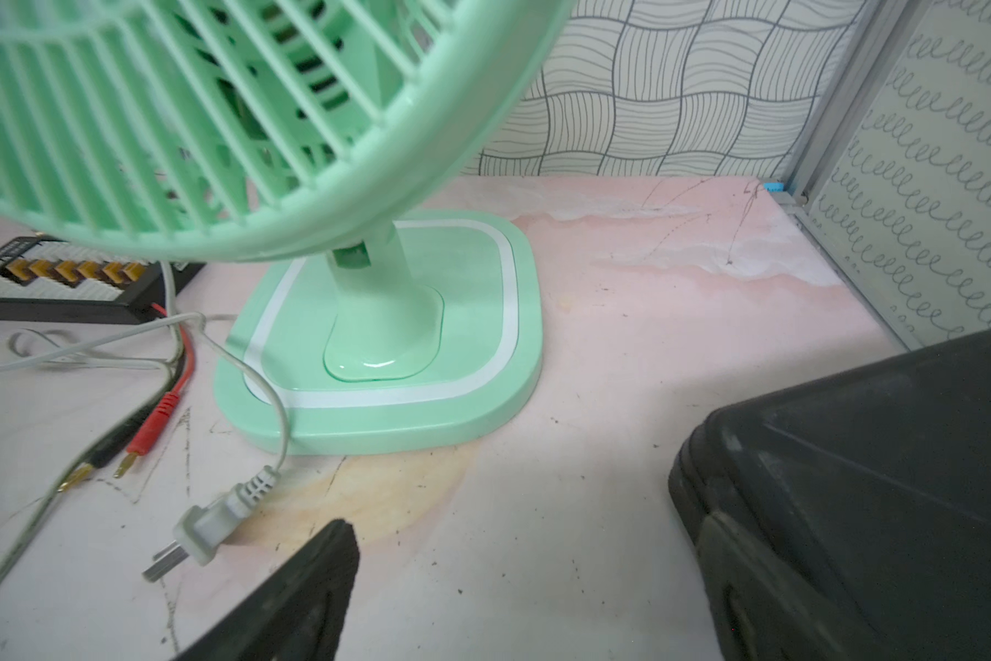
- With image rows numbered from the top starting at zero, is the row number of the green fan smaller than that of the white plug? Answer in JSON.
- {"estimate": "yes"}
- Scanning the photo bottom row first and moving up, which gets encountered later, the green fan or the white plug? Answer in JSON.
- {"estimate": "the green fan"}
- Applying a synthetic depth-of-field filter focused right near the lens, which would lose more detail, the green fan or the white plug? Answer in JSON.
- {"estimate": "the white plug"}
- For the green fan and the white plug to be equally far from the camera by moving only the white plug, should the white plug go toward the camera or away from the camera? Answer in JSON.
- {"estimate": "toward the camera"}
